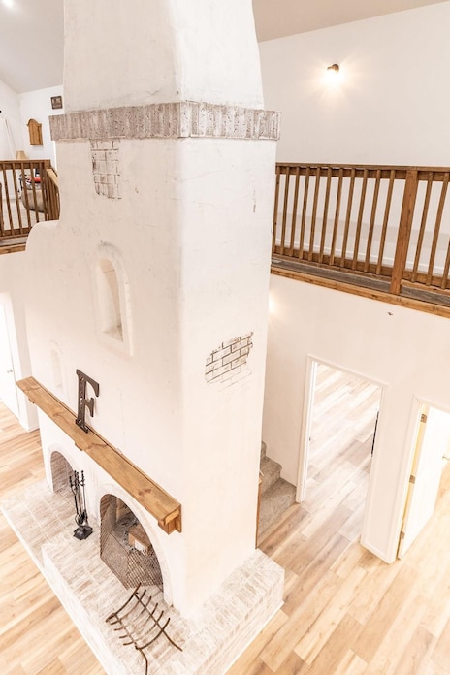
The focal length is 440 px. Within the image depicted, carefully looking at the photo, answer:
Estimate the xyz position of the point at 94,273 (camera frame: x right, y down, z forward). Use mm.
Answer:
(-963, -476, 3185)

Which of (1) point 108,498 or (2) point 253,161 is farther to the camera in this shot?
(1) point 108,498

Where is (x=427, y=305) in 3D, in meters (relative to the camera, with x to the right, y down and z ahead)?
(1.68, -0.28, 3.68)

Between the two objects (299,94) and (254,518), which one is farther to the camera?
(299,94)

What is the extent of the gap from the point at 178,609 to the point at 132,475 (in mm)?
1197

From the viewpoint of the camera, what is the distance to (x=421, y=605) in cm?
447

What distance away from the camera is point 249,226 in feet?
9.31

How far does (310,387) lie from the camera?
16.6 ft

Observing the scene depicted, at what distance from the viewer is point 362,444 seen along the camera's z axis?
665 cm

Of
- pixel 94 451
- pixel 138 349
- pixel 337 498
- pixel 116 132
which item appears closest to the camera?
pixel 116 132

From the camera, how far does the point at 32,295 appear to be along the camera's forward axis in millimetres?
4223

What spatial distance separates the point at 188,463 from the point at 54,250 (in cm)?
203

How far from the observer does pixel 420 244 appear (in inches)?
143

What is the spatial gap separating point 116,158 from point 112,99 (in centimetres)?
37

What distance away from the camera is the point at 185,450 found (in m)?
2.98

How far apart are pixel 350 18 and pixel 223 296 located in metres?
3.99

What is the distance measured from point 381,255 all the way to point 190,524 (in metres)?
2.73

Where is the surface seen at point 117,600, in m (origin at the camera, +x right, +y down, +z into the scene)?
(-0.91, 2.19, 3.92)

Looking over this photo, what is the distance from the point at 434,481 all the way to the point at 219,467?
302 centimetres

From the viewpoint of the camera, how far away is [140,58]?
2322 millimetres

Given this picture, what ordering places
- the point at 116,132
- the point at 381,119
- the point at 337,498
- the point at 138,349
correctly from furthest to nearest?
1. the point at 337,498
2. the point at 381,119
3. the point at 138,349
4. the point at 116,132

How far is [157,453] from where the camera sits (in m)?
3.20

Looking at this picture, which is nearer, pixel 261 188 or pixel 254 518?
pixel 261 188
